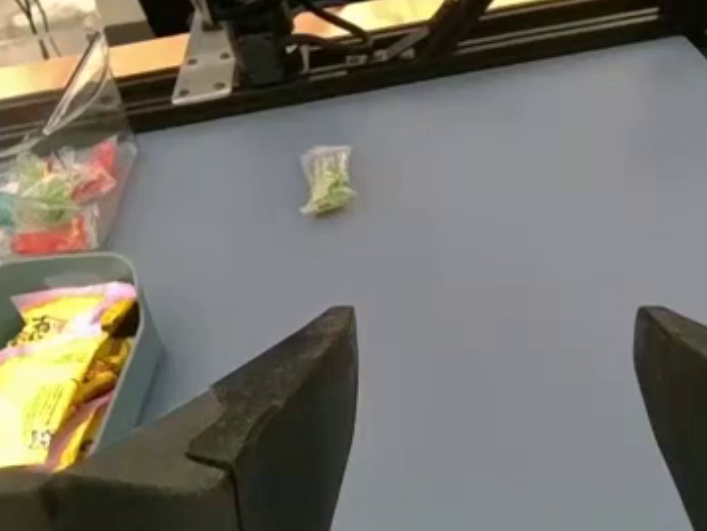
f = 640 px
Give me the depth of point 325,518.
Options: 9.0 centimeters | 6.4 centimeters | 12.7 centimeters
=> 9.0 centimeters
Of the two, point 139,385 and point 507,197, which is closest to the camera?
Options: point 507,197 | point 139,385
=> point 139,385
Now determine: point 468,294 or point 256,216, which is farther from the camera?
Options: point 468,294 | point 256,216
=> point 256,216
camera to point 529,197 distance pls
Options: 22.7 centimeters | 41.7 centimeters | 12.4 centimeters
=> 41.7 centimeters
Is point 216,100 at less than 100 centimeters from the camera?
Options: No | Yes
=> Yes
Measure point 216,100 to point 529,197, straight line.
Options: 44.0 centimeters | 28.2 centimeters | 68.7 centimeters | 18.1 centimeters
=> 28.2 centimeters
